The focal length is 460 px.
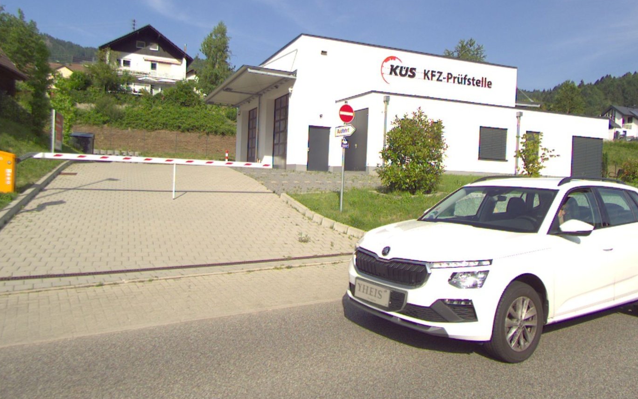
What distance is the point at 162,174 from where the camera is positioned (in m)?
14.6

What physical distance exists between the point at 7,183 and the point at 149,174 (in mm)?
4798

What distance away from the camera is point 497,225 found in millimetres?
4692

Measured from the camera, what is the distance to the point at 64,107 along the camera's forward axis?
27774mm

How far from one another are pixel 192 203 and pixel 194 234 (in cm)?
258

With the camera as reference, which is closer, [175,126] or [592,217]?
[592,217]

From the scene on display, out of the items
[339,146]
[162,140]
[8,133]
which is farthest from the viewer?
[162,140]

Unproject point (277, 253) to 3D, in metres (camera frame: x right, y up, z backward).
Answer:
(-0.72, -0.89, -7.91)

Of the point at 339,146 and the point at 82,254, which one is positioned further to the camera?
the point at 339,146

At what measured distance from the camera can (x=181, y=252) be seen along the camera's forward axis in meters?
7.39

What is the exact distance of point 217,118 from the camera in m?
53.4

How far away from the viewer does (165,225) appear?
8.78 meters

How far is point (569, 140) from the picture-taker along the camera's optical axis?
951 inches

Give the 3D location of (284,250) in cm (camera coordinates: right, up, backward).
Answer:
(-62, -85, -814)

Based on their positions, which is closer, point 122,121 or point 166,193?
point 166,193

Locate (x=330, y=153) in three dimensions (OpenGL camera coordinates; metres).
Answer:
(0.53, 2.16, -22.51)

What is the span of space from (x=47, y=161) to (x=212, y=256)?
8.86 metres

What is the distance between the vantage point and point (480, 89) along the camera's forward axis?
26.0 m

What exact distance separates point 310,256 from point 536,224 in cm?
374

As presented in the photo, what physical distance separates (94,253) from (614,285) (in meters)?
6.70

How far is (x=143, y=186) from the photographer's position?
12245 mm

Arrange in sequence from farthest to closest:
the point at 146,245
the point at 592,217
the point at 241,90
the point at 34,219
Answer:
the point at 241,90, the point at 34,219, the point at 146,245, the point at 592,217

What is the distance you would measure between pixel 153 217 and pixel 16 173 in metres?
4.87
